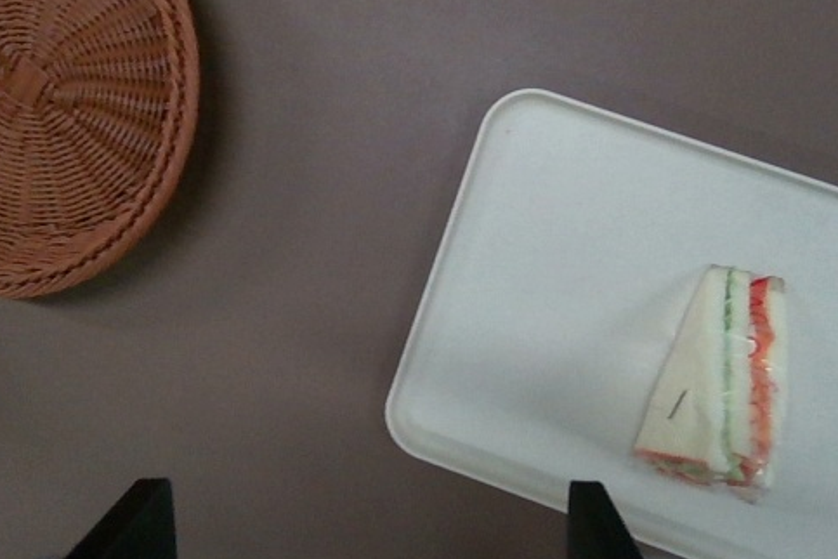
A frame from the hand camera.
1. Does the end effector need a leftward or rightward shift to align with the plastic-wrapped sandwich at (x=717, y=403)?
right
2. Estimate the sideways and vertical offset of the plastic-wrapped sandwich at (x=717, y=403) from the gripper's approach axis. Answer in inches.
right: 7.6 inches, then down: 2.7 inches
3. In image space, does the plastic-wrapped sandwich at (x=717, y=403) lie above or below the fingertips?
above
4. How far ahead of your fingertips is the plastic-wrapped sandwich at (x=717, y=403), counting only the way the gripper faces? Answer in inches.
9.5 inches
